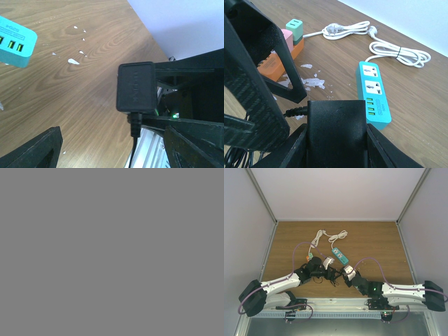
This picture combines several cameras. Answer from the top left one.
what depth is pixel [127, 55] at Depth: 39.7cm.
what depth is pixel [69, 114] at Depth: 22.1cm.
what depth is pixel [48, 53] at Depth: 23.7cm.
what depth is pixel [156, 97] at Depth: 9.0cm.
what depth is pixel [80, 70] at Depth: 26.9cm.
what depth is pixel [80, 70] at Depth: 26.7cm.
